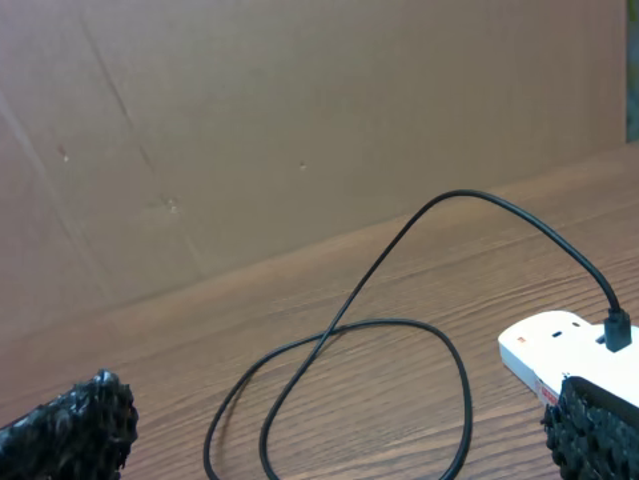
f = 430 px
From this vantage point, how far off is point (494, 118)? Tell me briefly. 58.1 cm.
How far is point (317, 378) from me, looking through this camera? Tell me briefly. The camera is 38.0 cm from point (317, 378).
Can you tell how far point (56, 242) is from the camera? Tell me briefly. Roughly 62.7 cm.
